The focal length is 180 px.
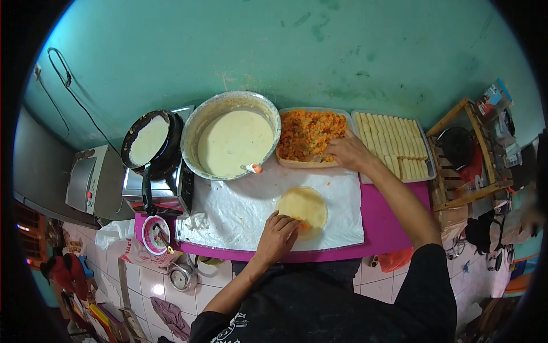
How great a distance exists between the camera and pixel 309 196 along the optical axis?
0.55 metres

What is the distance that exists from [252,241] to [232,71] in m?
0.52

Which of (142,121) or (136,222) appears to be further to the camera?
(136,222)

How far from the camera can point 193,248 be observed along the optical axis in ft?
1.60

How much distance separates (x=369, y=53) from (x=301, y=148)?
1.239 ft

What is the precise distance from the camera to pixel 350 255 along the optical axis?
1.587 feet

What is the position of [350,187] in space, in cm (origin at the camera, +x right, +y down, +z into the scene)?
(22.8, 4.7, 55.3)

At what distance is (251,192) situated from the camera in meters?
0.55

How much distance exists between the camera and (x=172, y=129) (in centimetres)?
44.4

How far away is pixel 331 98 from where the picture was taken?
1.856 feet

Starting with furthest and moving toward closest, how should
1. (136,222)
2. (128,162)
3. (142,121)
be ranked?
(136,222)
(142,121)
(128,162)

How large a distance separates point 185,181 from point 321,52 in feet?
1.80

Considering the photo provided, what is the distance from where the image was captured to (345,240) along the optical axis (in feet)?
1.58

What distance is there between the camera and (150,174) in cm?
36.0

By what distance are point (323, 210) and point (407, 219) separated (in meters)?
0.28

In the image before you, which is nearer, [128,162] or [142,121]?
[128,162]

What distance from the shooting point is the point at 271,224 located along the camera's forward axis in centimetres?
43.3

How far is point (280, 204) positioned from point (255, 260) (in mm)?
194

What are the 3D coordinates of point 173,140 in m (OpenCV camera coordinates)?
(-0.326, -0.101, 0.451)

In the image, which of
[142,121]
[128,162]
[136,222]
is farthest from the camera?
[136,222]

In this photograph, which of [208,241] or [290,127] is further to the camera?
[290,127]

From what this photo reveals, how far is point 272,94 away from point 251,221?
42.4 cm

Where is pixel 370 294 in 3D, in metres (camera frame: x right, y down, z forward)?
(0.683, 0.925, 0.987)
